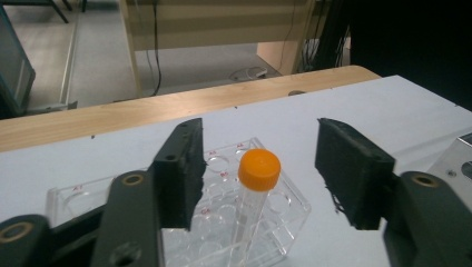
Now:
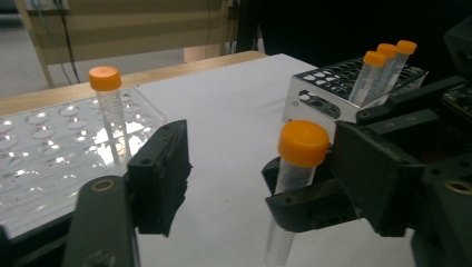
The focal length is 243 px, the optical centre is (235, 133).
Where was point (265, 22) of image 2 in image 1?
[358, 23]
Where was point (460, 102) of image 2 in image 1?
out of view
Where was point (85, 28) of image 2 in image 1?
[171, 18]
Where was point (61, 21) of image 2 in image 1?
[153, 10]
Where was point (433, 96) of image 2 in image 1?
out of view
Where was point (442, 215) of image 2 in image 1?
on the gripper
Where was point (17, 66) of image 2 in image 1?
[109, 46]
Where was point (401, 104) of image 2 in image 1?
moved
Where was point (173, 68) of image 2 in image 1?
[267, 82]
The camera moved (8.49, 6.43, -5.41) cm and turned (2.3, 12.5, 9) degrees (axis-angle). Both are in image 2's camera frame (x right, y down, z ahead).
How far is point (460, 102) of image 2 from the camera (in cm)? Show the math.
In image 1: out of view, so can't triangulate
Estimated depth ~ 11.4 cm
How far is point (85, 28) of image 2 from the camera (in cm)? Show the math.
In image 1: (171, 18)
Lens distortion: small
Without the rotation = (171, 18) rotated by (-2.3, -12.5, -9) degrees = (93, 36)
Disparity in x = 93 - 85 = 8 px, too small to triangulate
Estimated depth ~ 128.8 cm
